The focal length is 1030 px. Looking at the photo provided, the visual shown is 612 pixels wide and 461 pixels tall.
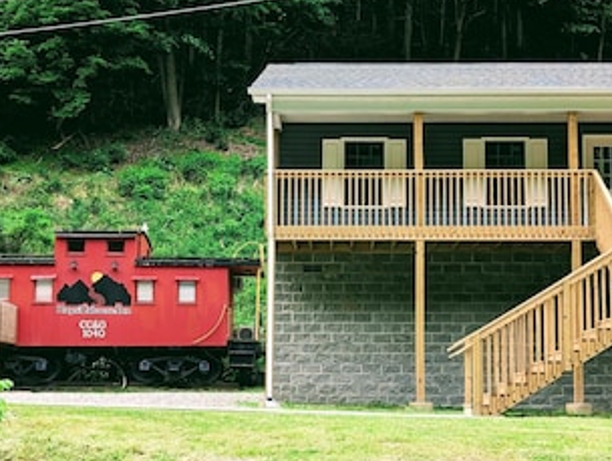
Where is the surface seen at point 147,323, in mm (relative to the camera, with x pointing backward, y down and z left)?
(-22727, 2046, 3474)

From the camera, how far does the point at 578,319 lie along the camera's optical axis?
50.4 feet

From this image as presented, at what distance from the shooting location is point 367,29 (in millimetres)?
49609

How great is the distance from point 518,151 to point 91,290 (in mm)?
9688

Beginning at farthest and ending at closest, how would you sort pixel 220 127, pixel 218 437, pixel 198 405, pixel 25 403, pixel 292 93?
pixel 220 127, pixel 292 93, pixel 198 405, pixel 25 403, pixel 218 437

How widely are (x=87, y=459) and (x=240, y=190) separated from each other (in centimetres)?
2759

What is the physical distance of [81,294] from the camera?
22.8 m

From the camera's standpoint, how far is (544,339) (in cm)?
1536

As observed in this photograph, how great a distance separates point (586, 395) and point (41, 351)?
11.8 metres

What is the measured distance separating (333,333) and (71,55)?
25.0m

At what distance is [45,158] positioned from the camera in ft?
131

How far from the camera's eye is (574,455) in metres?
8.91

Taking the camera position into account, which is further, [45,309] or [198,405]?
[45,309]

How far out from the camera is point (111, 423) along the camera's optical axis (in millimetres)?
10542

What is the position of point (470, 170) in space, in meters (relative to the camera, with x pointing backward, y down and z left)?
(-19.37, -1.13, -3.09)

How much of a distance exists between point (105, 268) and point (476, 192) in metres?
8.42

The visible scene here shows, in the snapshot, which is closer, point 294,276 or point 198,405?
point 198,405

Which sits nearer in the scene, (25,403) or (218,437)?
(218,437)

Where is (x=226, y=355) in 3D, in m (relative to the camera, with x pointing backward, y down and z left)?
(-23.17, 2.82, 1.79)

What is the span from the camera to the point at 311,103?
20.2 meters

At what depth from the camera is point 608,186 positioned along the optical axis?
20.7m

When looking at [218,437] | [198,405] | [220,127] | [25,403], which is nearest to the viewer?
[218,437]

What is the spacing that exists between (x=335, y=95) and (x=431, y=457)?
1167 centimetres
